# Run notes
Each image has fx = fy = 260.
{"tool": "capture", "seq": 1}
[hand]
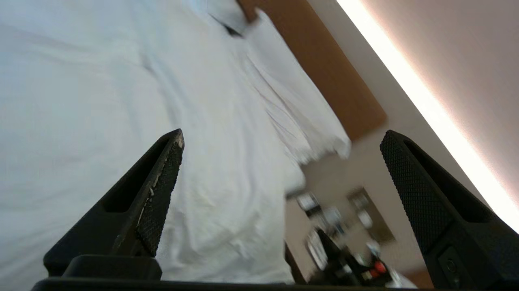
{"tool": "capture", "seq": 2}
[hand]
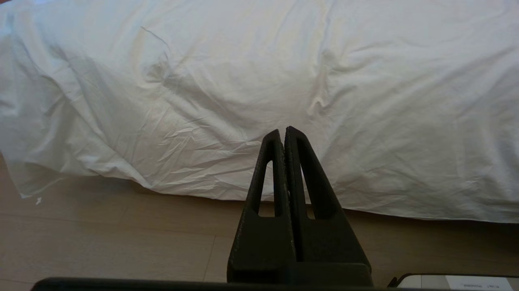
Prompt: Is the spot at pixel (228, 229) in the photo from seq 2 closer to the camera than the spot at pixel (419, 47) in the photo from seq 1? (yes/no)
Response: Yes.

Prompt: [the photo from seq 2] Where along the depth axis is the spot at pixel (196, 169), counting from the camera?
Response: 58.0cm.

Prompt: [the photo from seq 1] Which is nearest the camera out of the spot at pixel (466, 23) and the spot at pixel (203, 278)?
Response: The spot at pixel (203, 278).

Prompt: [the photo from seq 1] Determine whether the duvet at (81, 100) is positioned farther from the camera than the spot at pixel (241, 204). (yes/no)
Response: No.

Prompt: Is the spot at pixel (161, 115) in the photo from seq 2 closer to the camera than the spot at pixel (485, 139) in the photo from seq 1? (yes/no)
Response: Yes.

